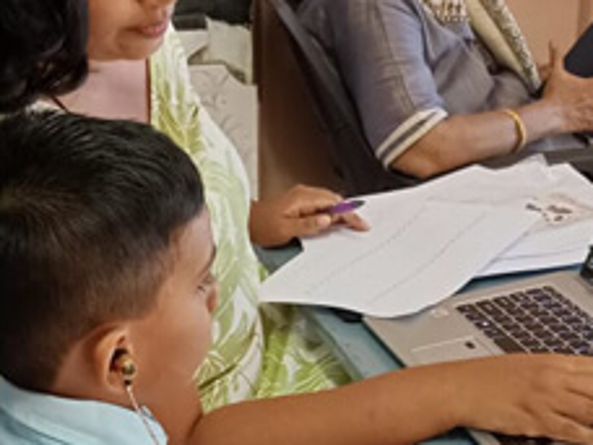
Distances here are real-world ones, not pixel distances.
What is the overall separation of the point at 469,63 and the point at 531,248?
945 millimetres

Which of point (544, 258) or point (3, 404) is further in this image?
point (544, 258)

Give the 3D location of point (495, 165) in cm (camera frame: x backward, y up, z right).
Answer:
(-209, 10, 35)

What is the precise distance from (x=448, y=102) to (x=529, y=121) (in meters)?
0.17

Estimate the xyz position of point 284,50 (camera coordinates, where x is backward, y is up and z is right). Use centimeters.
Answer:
(-273, 40, -3)

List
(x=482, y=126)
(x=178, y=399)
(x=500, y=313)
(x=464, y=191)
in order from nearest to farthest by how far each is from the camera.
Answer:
(x=178, y=399)
(x=500, y=313)
(x=464, y=191)
(x=482, y=126)

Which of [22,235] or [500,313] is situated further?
[500,313]

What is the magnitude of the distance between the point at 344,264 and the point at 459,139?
75 centimetres

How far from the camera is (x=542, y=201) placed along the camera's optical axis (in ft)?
4.70

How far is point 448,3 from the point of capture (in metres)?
2.20

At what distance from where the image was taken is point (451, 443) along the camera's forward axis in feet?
3.27

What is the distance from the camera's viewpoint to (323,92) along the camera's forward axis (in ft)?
7.26

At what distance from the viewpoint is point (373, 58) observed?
2064 mm

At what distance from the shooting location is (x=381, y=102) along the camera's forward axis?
204 centimetres

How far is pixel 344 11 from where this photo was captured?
211 centimetres

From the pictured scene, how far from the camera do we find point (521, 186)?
1.50m

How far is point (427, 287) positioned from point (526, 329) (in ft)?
0.39

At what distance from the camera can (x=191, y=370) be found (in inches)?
35.4

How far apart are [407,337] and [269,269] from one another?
0.94 feet

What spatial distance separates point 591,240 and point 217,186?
1.41 ft

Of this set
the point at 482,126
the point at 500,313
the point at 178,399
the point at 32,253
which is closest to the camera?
the point at 32,253

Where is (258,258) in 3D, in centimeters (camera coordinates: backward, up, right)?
(-142, -4, -5)

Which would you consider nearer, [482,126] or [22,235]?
[22,235]
